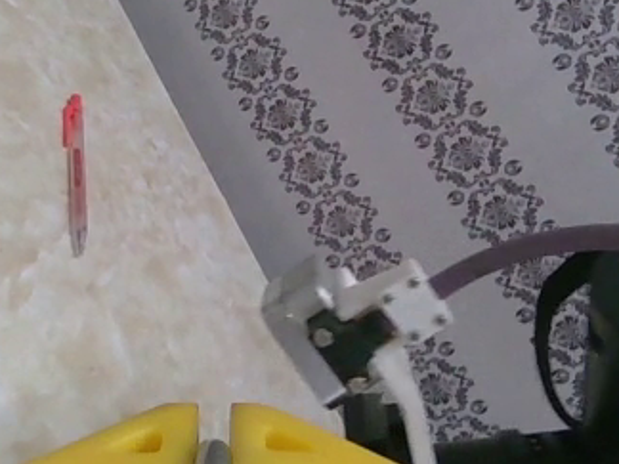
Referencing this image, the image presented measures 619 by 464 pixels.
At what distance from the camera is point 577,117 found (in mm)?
665

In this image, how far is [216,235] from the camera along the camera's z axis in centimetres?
65.8

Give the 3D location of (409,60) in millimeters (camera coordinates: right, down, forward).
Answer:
(91, -158, 699)

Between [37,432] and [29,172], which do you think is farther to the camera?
[29,172]

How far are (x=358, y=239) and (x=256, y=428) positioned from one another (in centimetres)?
65.9

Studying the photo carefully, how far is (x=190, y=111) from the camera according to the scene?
30.23 inches

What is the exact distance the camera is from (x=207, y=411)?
52.2 cm

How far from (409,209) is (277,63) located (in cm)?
18.9

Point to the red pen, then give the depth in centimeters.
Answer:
[75, 167], 51.1 centimeters

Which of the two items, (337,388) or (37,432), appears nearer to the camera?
(337,388)

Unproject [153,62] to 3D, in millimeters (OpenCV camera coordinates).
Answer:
(-164, -179, 772)

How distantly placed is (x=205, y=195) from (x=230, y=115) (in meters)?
0.121

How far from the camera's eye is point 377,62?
707 mm

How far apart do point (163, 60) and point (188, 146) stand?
13.2 cm

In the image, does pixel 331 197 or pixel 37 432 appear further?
pixel 331 197

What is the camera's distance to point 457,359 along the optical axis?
0.727 meters

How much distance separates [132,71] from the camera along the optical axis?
0.663 m

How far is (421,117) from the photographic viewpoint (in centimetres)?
70.4
